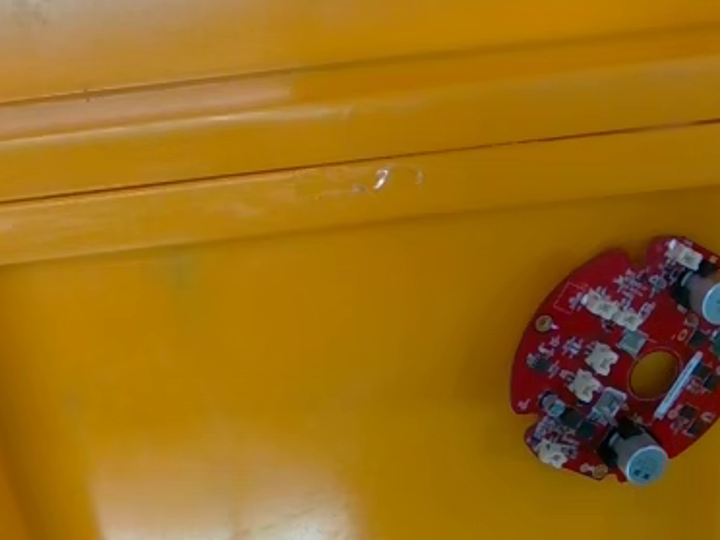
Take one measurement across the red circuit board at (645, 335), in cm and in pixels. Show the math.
Actual span ≈ 9.1 cm
Edge pixels: (569, 470), (697, 245)
Apparent span = √((697 − 569)² + (470 − 245)²) = 259 px
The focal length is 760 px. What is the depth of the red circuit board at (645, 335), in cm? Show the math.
Depth = focal length × actual span ÷ apparent span = 760 × 9.1 ÷ 259 = 26.7 cm
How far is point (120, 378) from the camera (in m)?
0.27
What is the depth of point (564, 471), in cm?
28.8
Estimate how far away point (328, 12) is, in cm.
23.0
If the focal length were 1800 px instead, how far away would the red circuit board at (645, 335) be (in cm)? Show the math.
Depth = focal length × actual span ÷ apparent span = 1800 × 9.1 ÷ 259 = 63.2 cm
